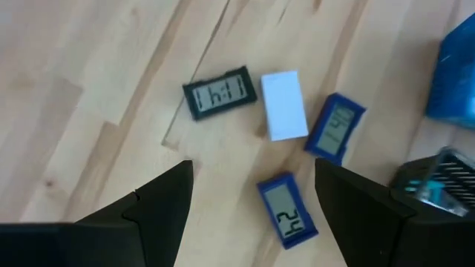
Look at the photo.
Question: To move the view from the black digital clock seen at column 215, row 95 over to the small blue-framed digital clock seen at column 291, row 219, should the camera pan left or right?
Answer: Right

Question: Which way would a fan aimed from the small blue-framed digital clock seen at column 291, row 219 at the black digital clock seen at column 215, row 95 push the air, left or right as seen by the camera?
Answer: Left

